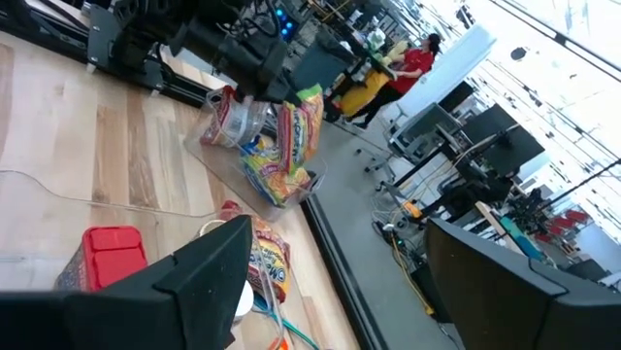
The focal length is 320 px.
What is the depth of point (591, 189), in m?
3.065
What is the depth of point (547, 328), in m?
0.058
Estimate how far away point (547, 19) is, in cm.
368.4
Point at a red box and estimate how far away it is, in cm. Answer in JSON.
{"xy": [109, 258], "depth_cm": 27.1}
